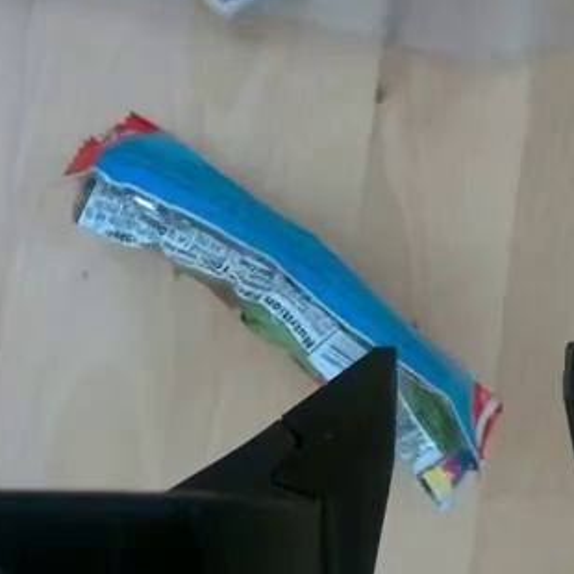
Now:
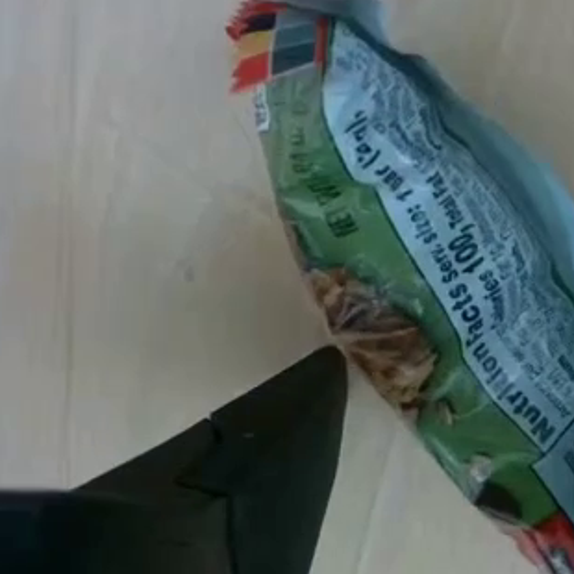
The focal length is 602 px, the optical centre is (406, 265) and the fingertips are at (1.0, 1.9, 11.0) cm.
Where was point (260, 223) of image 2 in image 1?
[129, 247]
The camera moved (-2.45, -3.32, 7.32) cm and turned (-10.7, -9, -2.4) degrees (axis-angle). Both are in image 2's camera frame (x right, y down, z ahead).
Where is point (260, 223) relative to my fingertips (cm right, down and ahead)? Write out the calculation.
Match in image 1: (129, 247)
Lens distortion: small
Corrected for the turn = (129, 247) rotated by (10.7, 9, 2.4) degrees = (235, 127)
Shift in y = 127 - 223 = -96 px
Pixels from centre = 127 - 265 = -138 px
Depth = (focal length * move down - pixels from centre * move ahead) / shift = (602 * (-3.32) - (-138) * 7.32) / (-96) = (-1998.64 - (-1010.16)) / (-96) = -988.48 / (-96) = 10.3 cm
Right of the camera = (x - centre x) * depth / focal length = (260 - 406) * 10.3 / 602 = -2.5 cm
Down from the camera = (y - centre y) * depth / focal length = (223 - 265) * 10.3 / 602 = -0.7 cm
From the fingertips = (right, down, depth) - fingertips = (-2.5, -0.7, 10.3) - (1.0, 1.9, 11.0) = (-3.5, -2.6, -0.7) cm
Would closing now pinch that exact spot? no
